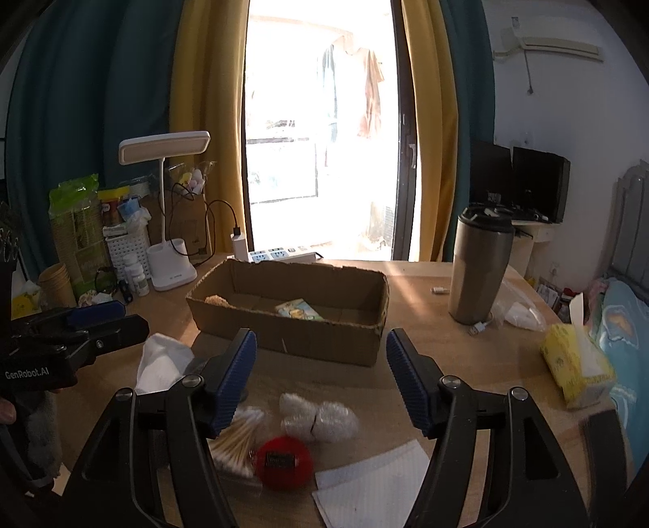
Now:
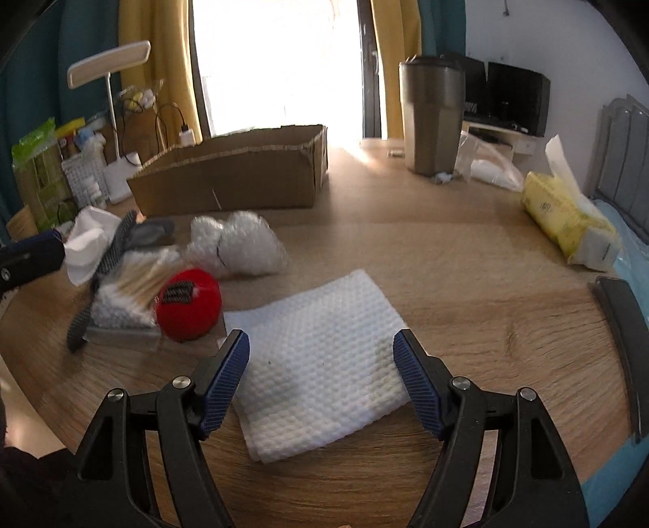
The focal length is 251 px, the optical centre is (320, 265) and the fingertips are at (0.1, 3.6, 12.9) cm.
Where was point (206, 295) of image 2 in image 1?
[304, 464]
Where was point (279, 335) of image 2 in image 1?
[361, 491]
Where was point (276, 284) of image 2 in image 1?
[351, 446]
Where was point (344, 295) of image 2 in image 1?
[404, 463]
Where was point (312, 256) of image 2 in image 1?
[377, 422]
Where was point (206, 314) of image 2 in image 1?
[304, 476]
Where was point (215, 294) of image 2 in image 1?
[310, 461]
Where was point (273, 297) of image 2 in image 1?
[350, 459]
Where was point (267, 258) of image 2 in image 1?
[350, 436]
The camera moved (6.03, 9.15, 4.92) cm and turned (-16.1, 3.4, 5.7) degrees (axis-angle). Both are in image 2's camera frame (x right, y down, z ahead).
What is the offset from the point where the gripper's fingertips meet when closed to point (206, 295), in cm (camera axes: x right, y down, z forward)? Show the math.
In image 1: (304, 464)
Lens distortion: too large to triangulate
Depth ≈ 14.0 cm
Right of the camera ≈ -6.9 cm
Down from the camera ≈ 1.8 cm
From the fingertips = (right, down, depth) − fingertips = (-6.9, 1.8, 14.0) − (0.1, 3.6, 12.9) = (-7.0, -1.8, 1.1) cm
If I closed now, would that point be between the fingertips? no
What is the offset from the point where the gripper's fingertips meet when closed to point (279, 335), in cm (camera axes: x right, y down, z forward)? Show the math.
In image 1: (361, 491)
Lens distortion: too large to triangulate
Depth ≈ 13.3 cm
Right of the camera ≈ -2.2 cm
Down from the camera ≈ 3.9 cm
From the fingertips = (right, down, depth) − fingertips = (-2.2, 3.9, 13.3) − (0.1, 3.6, 12.9) = (-2.3, 0.3, 0.4) cm
If I closed now, would that point be between the fingertips? maybe
